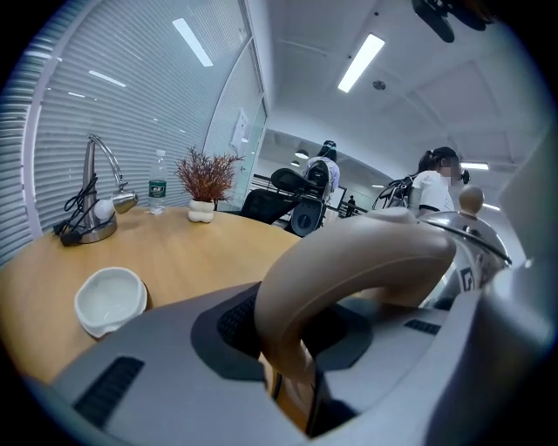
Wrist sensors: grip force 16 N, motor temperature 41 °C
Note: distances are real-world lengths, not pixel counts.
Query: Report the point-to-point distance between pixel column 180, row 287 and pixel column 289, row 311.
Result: 22.8 cm
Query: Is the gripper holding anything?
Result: Yes, it seems to be holding a thick, curved beige object.
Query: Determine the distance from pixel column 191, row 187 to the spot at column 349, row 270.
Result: 48.8 cm
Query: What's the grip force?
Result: 16 N
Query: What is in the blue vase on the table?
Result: The vase is white; it holds a reddish-brown plant.
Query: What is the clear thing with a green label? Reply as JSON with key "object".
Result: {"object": "bottle"}
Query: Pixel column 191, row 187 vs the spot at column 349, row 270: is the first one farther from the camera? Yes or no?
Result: Yes
